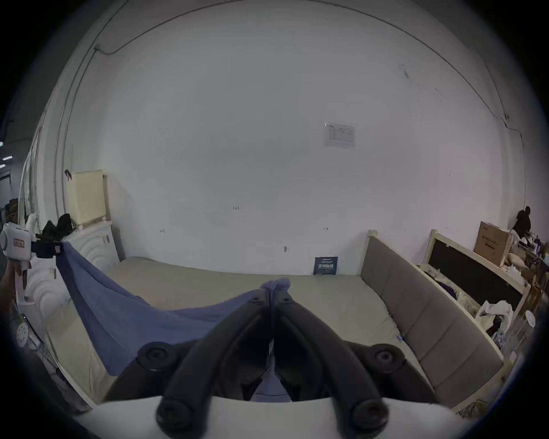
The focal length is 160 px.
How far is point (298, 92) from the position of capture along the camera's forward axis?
2.794 feet

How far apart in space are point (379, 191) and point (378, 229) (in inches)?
11.09

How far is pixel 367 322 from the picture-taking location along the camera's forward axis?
0.601 m

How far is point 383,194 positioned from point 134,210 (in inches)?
78.91

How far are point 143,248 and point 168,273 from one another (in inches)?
17.26

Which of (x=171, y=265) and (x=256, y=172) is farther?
(x=171, y=265)

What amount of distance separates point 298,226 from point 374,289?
2.117 ft

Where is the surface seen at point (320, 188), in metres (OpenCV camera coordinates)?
(0.296, -0.202, 1.012)

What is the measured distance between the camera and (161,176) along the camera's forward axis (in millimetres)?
988

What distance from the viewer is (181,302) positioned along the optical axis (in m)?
0.738

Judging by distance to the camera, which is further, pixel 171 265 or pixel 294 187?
pixel 171 265

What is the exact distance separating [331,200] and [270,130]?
1.987ft

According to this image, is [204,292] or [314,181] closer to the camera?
[204,292]

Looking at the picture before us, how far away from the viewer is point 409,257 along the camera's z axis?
113.7 cm

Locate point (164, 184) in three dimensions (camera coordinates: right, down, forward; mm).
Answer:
(-807, -262, 1003)

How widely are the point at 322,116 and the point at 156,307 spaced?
151.2 cm

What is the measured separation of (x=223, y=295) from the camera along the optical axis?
2.796ft

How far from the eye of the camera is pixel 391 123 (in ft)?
2.869

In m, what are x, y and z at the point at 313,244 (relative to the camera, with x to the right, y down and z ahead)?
(0.271, 0.172, 1.104)

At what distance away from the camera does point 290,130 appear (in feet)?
3.024

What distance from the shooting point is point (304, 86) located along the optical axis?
0.837 meters
